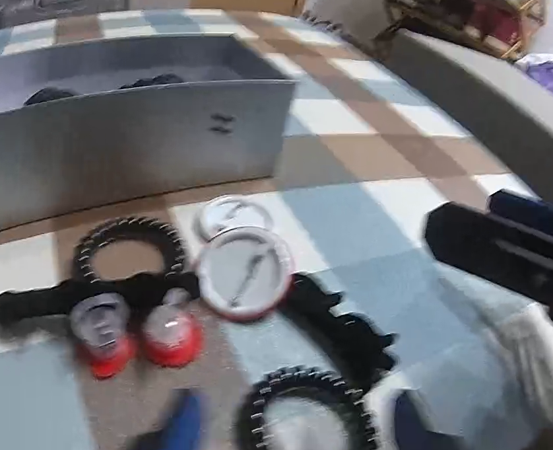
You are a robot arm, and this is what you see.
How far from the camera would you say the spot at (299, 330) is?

6.7 in

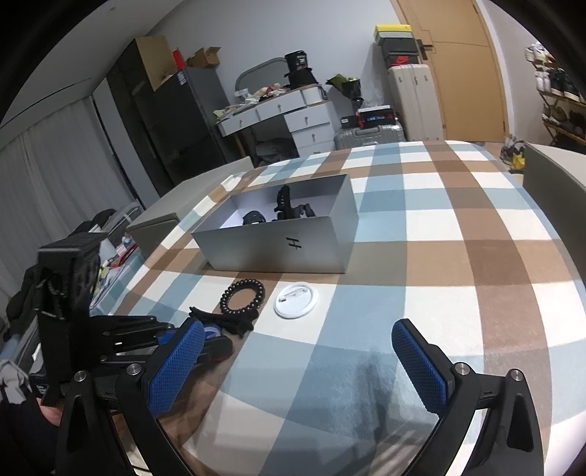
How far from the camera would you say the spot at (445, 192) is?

10.3 in

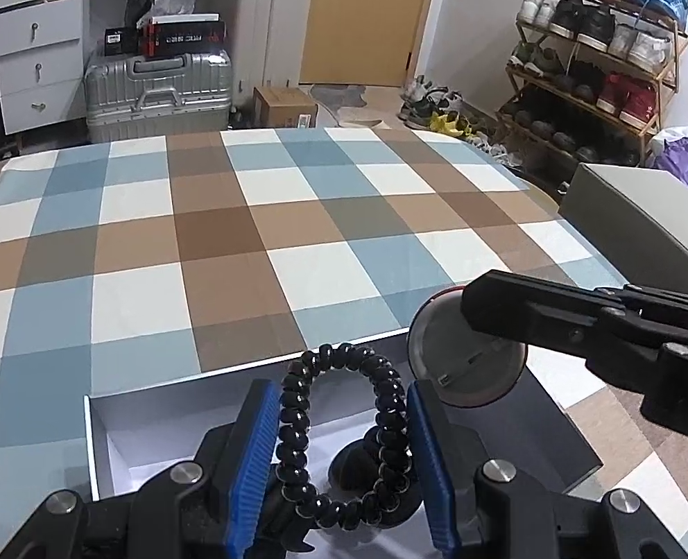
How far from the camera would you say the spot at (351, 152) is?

18.3 in

